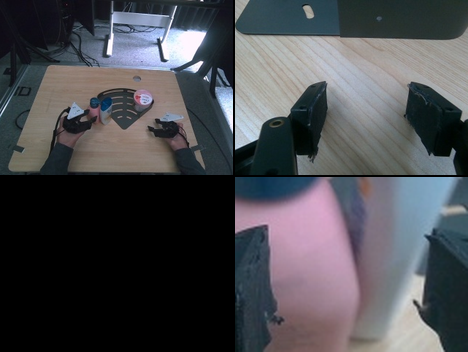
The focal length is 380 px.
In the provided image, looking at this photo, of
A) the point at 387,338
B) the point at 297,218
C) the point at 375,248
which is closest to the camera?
the point at 297,218

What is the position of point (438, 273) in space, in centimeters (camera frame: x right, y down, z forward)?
(2.2, 0.2, 10.0)

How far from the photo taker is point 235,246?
8.8cm

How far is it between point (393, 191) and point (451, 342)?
0.05m

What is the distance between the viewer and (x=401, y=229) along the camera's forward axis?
13.4cm

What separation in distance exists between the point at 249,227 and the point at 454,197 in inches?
8.87

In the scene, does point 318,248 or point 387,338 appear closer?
point 318,248

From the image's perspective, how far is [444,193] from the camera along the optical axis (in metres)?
0.13

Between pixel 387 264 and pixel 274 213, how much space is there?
59mm

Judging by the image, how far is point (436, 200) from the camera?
0.13 meters

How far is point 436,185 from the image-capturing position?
0.410ft

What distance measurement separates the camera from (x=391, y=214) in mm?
133

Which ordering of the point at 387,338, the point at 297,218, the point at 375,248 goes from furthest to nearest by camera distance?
the point at 387,338, the point at 375,248, the point at 297,218

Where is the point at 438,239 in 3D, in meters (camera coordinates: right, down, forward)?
(0.022, -0.006, 0.099)

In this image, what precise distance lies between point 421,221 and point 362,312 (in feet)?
0.23

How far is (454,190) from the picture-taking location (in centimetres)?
30.5

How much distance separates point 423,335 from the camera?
22.1cm

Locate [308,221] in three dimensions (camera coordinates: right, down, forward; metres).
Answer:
(-0.013, -0.013, 0.115)

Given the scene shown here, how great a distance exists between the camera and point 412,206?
130 mm

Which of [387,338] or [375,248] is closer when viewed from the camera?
[375,248]
